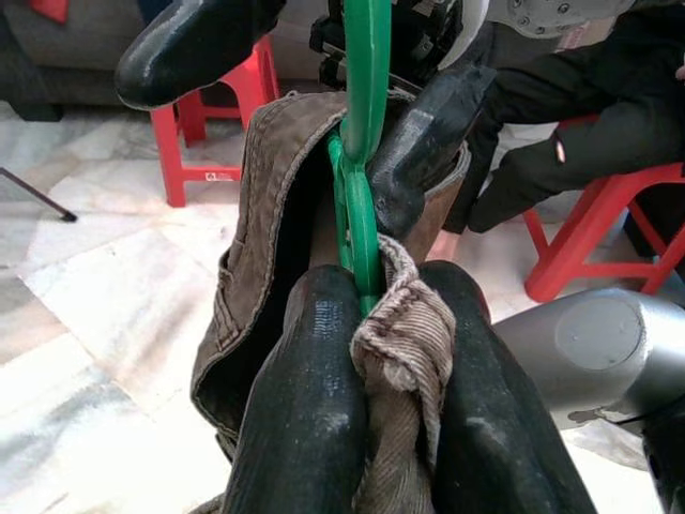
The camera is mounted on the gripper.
> Say which is nearer to the lens: the spot at pixel <404, 321> or the spot at pixel <162, 333>.
The spot at pixel <404, 321>.
> Estimate the distance from the camera to the spot at pixel <350, 216>.
The depth is 8.4 cm.
> What distance is the spot at pixel <613, 354> from the camera at?
The spot at pixel <613, 354> sits about 26.3 cm away.
> the spot at pixel <172, 448> or the spot at pixel <90, 307> nearer to camera
The spot at pixel <172, 448> is nearer.
